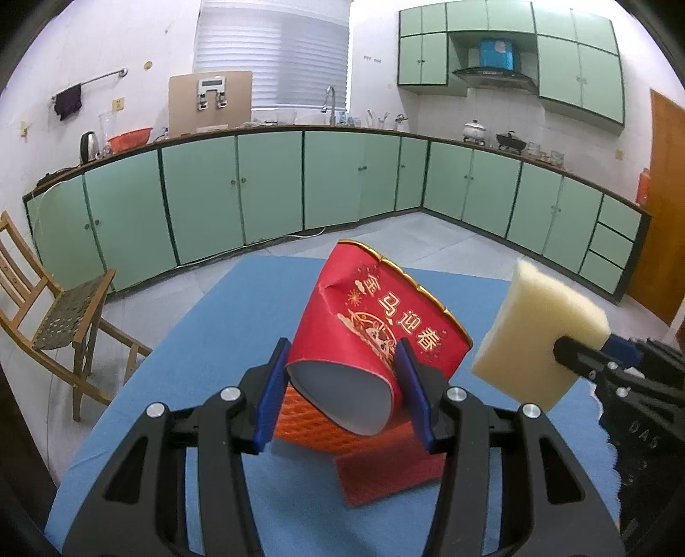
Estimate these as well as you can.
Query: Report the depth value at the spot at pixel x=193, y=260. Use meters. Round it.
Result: 1.36 meters.
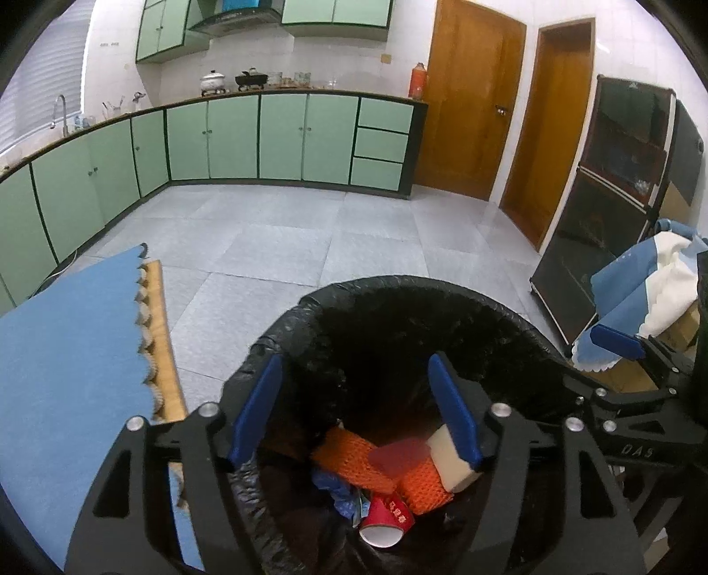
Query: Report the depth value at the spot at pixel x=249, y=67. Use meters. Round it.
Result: 1.70 meters.
